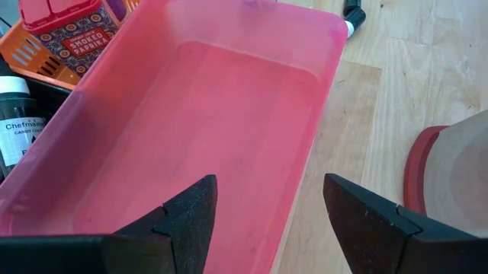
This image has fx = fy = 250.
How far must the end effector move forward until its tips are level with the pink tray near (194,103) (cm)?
around 15.6 cm
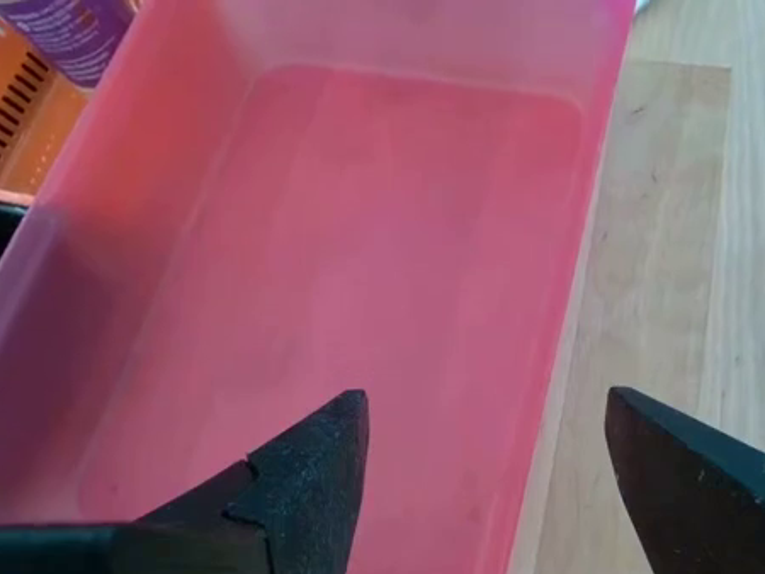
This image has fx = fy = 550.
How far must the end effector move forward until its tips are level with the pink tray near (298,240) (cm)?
around 14.6 cm
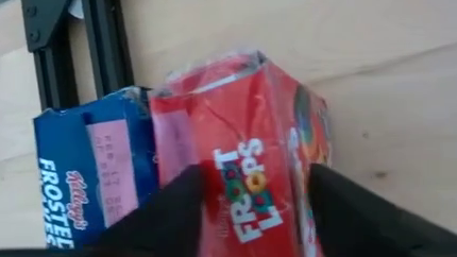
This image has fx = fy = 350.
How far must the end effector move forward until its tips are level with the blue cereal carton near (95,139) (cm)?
around 0.8 cm
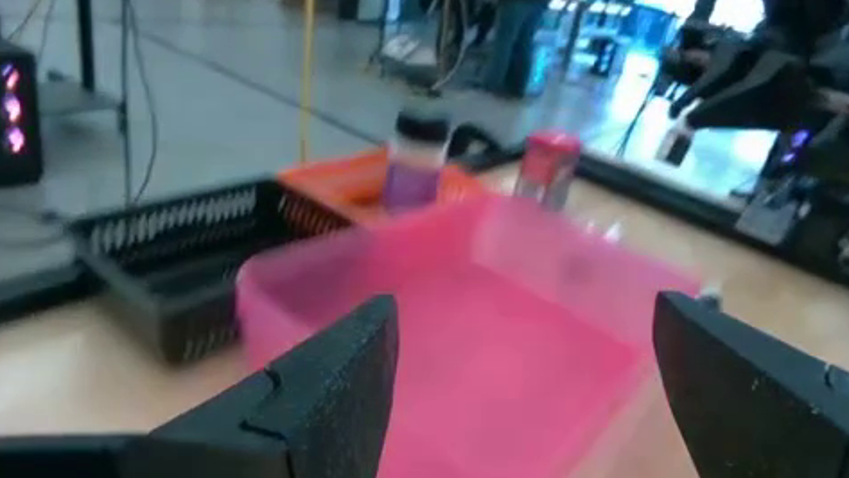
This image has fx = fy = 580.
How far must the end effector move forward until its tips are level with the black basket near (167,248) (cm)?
around 26.0 cm
